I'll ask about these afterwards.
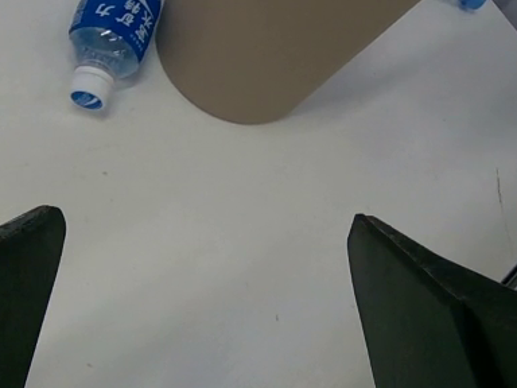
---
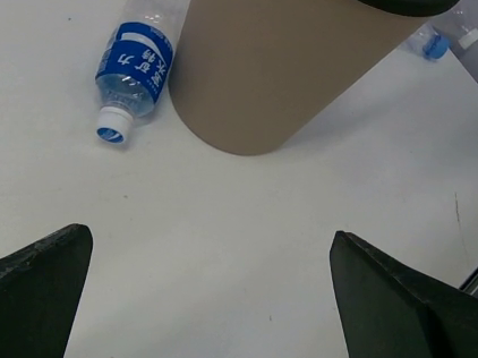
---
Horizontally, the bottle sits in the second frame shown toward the left.
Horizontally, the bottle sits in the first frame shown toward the left.
